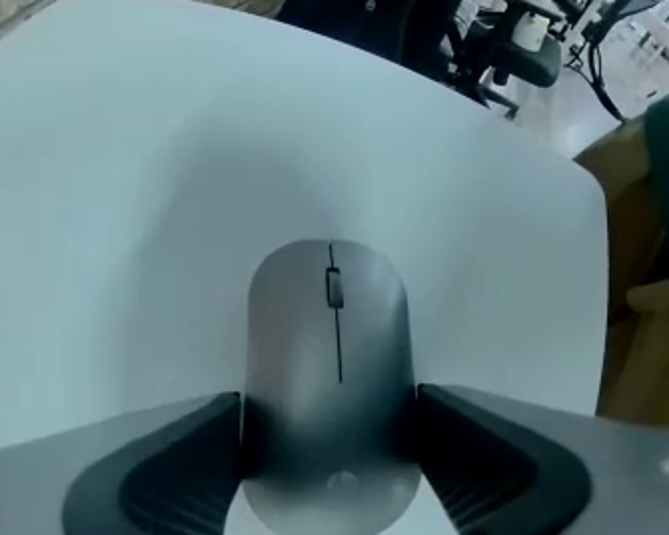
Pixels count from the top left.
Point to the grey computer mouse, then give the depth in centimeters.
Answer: [332, 364], 8 cm
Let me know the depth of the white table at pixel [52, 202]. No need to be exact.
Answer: 13 cm
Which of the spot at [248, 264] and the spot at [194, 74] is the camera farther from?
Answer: the spot at [194, 74]
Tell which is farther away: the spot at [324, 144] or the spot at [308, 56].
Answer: the spot at [308, 56]
